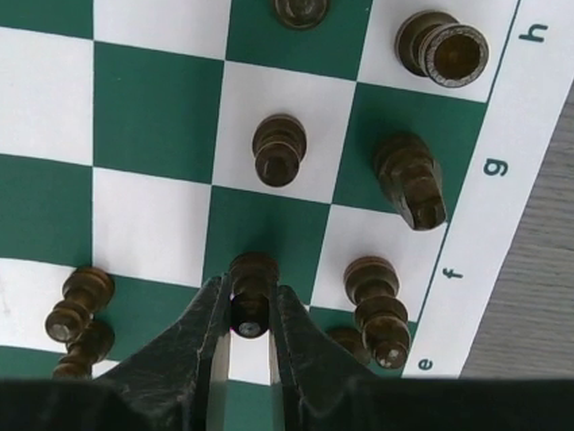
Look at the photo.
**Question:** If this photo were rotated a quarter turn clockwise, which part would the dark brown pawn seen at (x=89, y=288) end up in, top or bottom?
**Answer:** top

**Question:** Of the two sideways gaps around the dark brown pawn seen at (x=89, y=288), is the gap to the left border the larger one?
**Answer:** no

